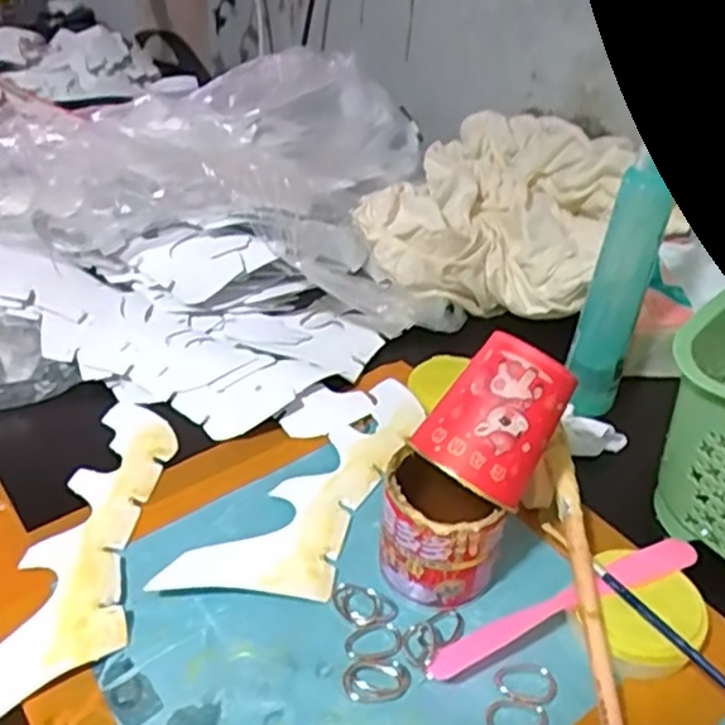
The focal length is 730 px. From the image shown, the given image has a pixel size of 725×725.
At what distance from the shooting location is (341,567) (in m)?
0.411

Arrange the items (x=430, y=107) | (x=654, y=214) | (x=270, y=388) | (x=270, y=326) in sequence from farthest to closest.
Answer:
(x=430, y=107) > (x=270, y=326) > (x=270, y=388) > (x=654, y=214)

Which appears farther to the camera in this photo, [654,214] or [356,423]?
[356,423]

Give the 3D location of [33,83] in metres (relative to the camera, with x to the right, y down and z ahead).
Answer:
(-0.319, -0.270, 0.708)

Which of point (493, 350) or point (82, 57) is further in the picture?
point (82, 57)

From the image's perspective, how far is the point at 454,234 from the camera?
52.7cm

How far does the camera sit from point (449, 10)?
67.3 centimetres

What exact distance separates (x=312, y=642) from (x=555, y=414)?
171 millimetres

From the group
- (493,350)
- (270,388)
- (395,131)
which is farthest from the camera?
(395,131)

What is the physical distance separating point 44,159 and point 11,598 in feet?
0.882

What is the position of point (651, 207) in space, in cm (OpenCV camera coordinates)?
(16.5, -8.8, 41.6)

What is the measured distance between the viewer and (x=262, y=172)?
1.674ft

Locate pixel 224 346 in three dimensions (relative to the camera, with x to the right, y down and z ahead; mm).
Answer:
(-102, -12, 538)

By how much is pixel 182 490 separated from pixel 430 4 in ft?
1.663

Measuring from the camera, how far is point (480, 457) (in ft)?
1.154

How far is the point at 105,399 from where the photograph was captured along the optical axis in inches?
20.70

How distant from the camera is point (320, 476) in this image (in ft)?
1.476

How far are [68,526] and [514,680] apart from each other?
0.869 feet

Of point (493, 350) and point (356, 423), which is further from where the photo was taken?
point (356, 423)

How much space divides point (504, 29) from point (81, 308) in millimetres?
426

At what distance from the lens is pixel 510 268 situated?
565mm

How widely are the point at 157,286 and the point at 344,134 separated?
0.747ft

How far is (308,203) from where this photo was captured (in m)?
0.543
